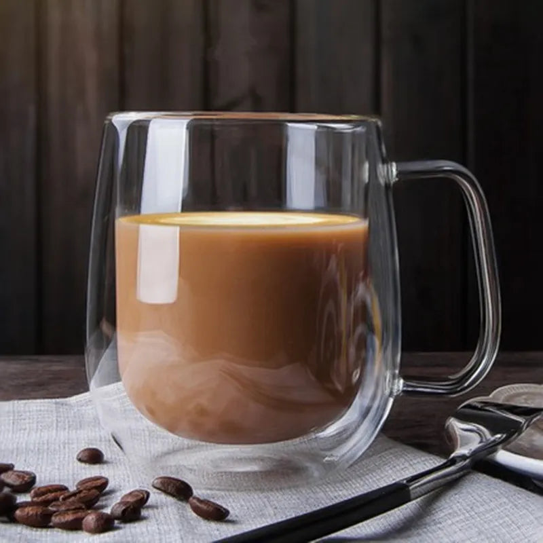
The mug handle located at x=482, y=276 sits 47.5 cm from the camera.
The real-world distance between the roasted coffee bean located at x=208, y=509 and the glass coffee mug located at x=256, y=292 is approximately 6.0 cm.
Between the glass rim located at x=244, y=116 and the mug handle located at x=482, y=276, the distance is 8.8 cm.
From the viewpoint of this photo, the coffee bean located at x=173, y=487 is 44.4 cm away.
